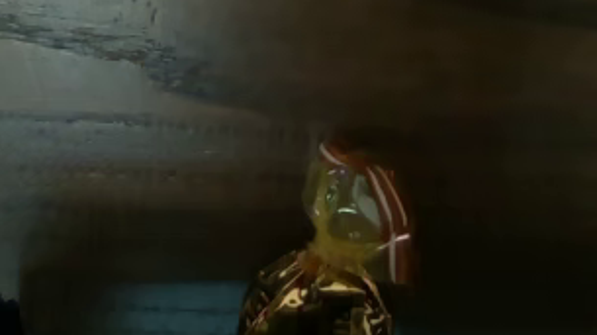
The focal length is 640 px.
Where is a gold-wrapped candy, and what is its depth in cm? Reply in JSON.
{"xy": [318, 324], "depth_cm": 8.8}
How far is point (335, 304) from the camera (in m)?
0.088
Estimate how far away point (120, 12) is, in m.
0.092
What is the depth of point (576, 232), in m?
0.101
